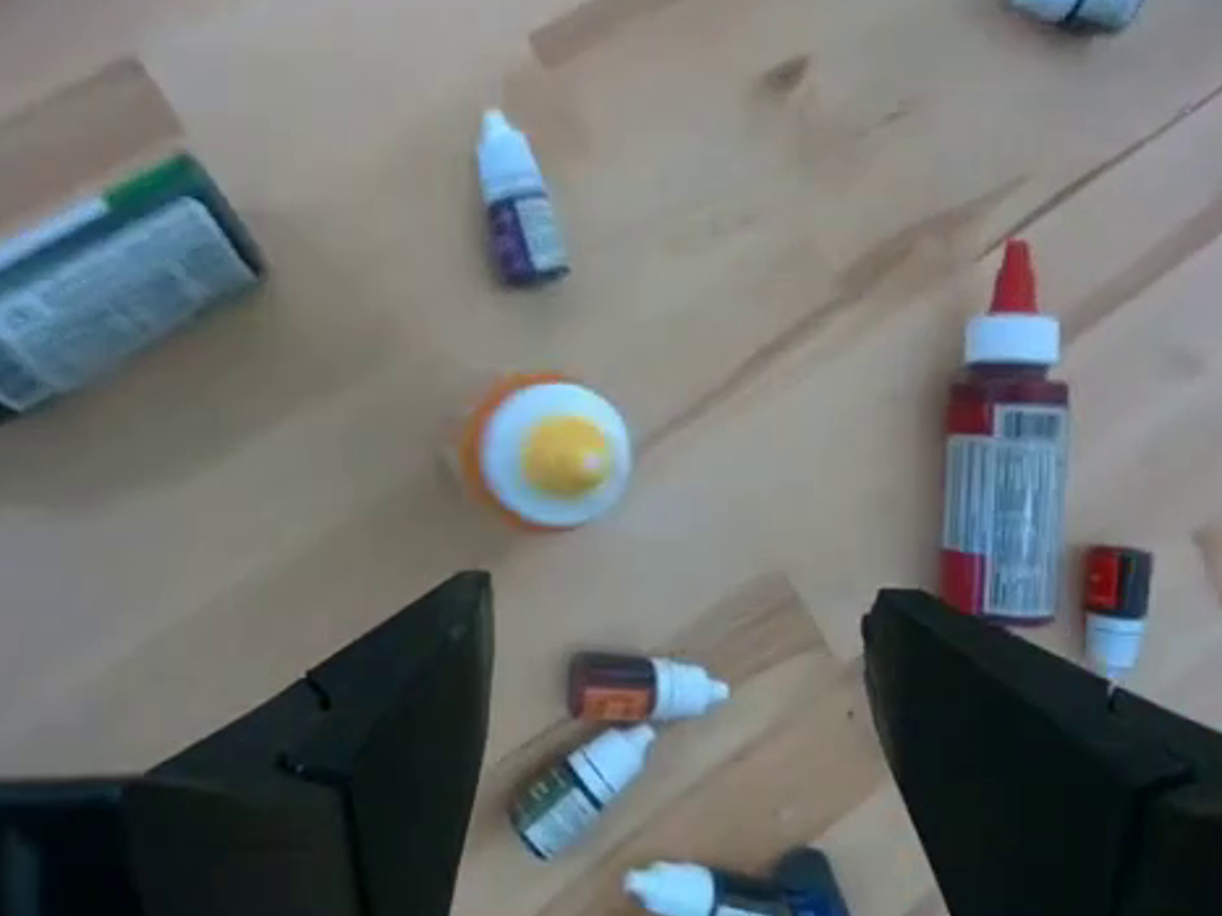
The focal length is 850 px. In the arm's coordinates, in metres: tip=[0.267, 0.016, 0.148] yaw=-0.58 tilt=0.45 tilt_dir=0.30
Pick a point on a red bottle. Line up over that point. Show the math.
Red bottle: at (1008, 404)
Spot straight below the gripper: (502, 535)
Error right in the image: about 0.146 m
Error up in the image: about 0.038 m
Image right, in the arm's axes = (cos(yaw), sin(yaw)) = (cos(-0.58), sin(-0.58)) = (0.836, -0.548)
Image up, in the arm's axes = (-sin(yaw), cos(yaw)) = (0.548, 0.836)
Move = error right * image right + error up * image up = 0.146 * (0.836, -0.548) + 0.038 * (0.548, 0.836) = (0.143, -0.048) m
Target = tip + move = (0.267, 0.016) + (0.143, -0.048) = (0.410, -0.032) m
Distance to move = sqrt(0.143^2 + (-0.048)^2) = 0.151 m
Lined up already (within 0.02 m)? 0.151 >= 0.02, so no
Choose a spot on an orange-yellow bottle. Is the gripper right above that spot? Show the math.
Orange-yellow bottle: at (542, 443)
Spot straight below the gripper: (502, 535)
Error right in the image: about -0.010 m (measured in the arm's xy plane; from this camera angle, the point appears right of the landing spot)
Error up in the image: about 0.024 m
Image right, in the arm's axes = (cos(yaw), sin(yaw)) = (cos(-0.58), sin(-0.58)) = (0.836, -0.548)
Image up, in the arm's axes = (-sin(yaw), cos(yaw)) = (0.548, 0.836)
Move = error right * image right + error up * image up = -0.010 * (0.836, -0.548) + 0.024 * (0.548, 0.836) = (0.005, 0.026) m
Target = tip + move = (0.267, 0.016) + (0.005, 0.026) = (0.272, 0.042) m
Distance to move = sqrt(0.005^2 + 0.026^2) = 0.026 m
Lined up (within 0.02 m)? 0.026 >= 0.02, so no
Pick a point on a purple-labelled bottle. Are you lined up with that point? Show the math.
Purple-labelled bottle: at (527, 236)
Spot straight below the gripper: (502, 535)
Error right in the image: about 0.003 m
Error up in the image: about 0.081 m
Image right, in the arm's axes = (cos(yaw), sin(yaw)) = (cos(-0.58), sin(-0.58)) = (0.836, -0.548)
Image up, in the arm's axes = (-sin(yaw), cos(yaw)) = (0.548, 0.836)
Move = error right * image right + error up * image up = 0.003 * (0.836, -0.548) + 0.081 * (0.548, 0.836) = (0.047, 0.066) m
Target = tip + move = (0.267, 0.016) + (0.047, 0.066) = (0.314, 0.082) m
Distance to move = sqrt(0.047^2 + 0.066^2) = 0.081 m
Lined up (within 0.02 m)? 0.081 >= 0.02, so no
